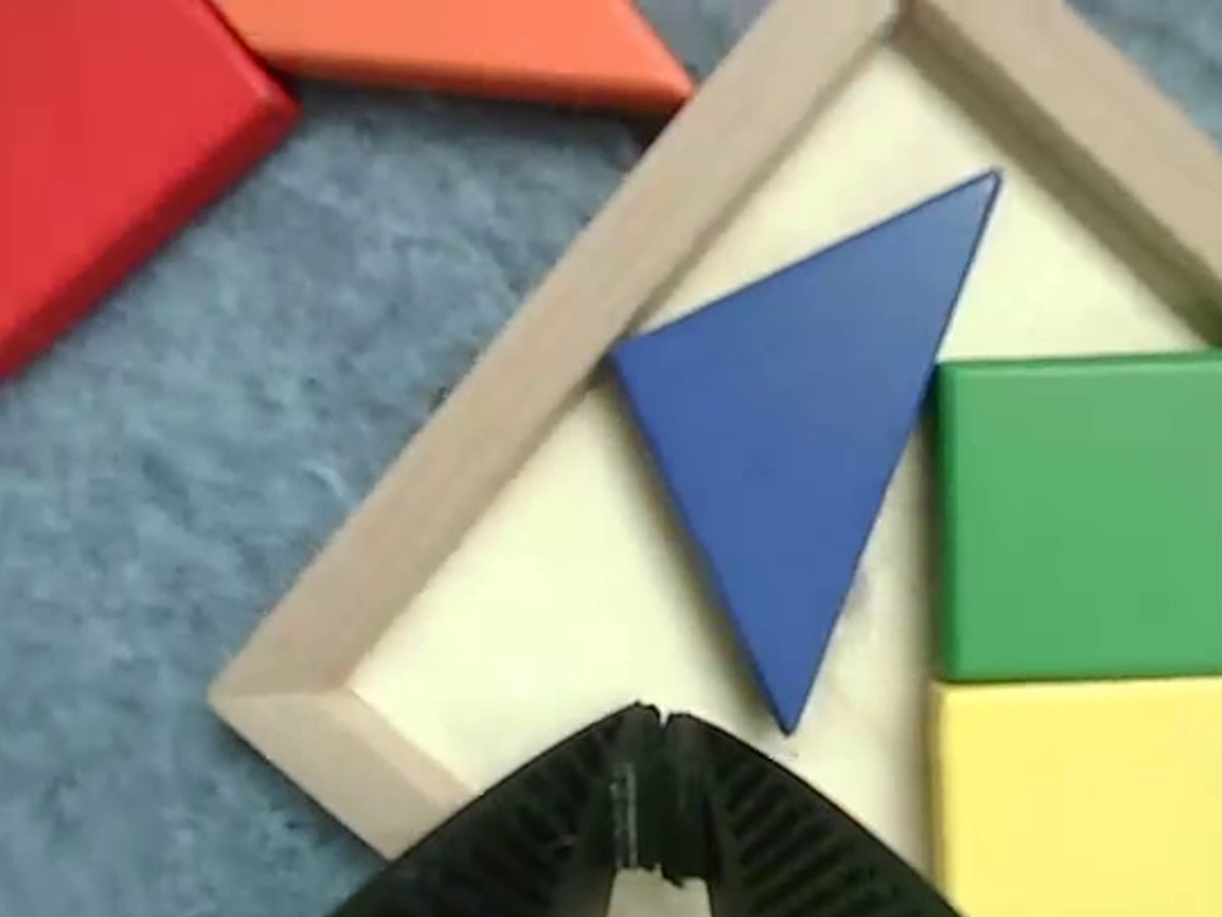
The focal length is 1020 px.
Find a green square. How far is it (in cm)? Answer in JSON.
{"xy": [1103, 479], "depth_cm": 11.1}
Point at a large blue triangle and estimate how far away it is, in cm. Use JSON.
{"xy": [778, 396], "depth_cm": 11.4}
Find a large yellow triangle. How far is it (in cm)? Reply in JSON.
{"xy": [1144, 830], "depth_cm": 11.5}
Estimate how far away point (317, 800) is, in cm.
12.8
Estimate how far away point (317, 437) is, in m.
0.123
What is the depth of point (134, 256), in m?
0.117
